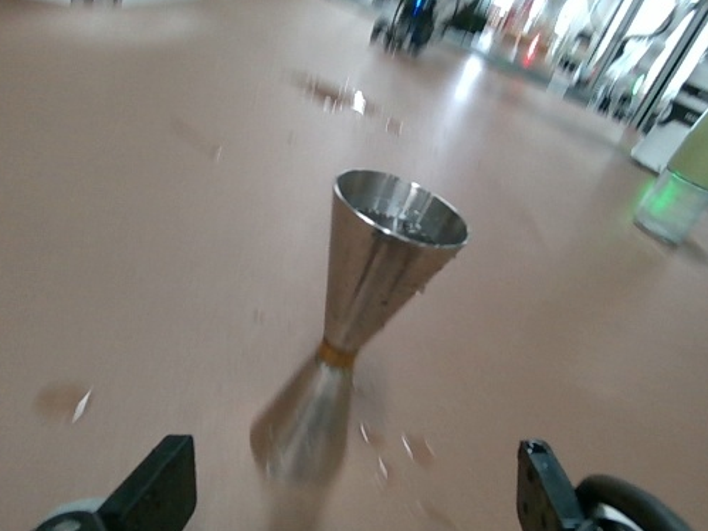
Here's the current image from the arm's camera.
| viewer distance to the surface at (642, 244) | 67.1cm |
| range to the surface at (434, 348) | 33.1cm |
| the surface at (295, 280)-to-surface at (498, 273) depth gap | 11.3cm |
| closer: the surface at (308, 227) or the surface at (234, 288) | The surface at (234, 288) |
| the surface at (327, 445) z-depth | 24.2cm |
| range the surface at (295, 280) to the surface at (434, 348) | 9.4cm |
